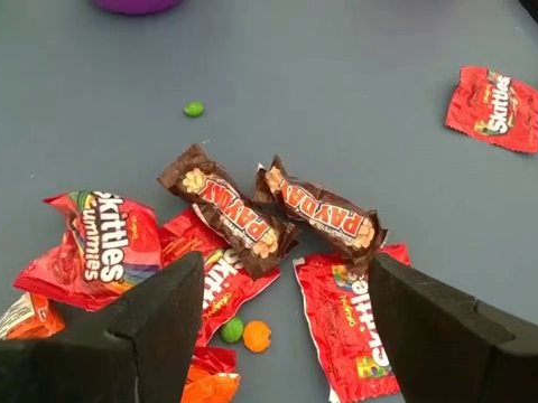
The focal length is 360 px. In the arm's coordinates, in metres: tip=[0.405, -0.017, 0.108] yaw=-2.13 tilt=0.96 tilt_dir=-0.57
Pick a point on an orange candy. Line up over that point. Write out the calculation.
Orange candy: pixel (257, 331)
Where the gripper would land: (270, 348)
Gap right in the image ≈ -0.008 m
Gap up in the image ≈ 0.008 m
Image right, in the arm's axes = (cos(yaw), sin(yaw)) = (cos(-2.13), sin(-2.13)) = (-0.531, -0.848)
Image up, in the arm's axes = (-sin(yaw), cos(yaw)) = (0.848, -0.531)
Move = gap right × image right + gap up × image up = -0.008 × (-0.531, -0.848) + 0.008 × (0.848, -0.531) = (0.011, 0.003) m
Target = tip + move = (0.405, -0.017) + (0.011, 0.003) = (0.416, -0.014) m
Distance to move = √(0.011² + 0.003²) = 0.011 m
Lined up before moving (within 0.02 m)? 0.011 < 0.02, so yes
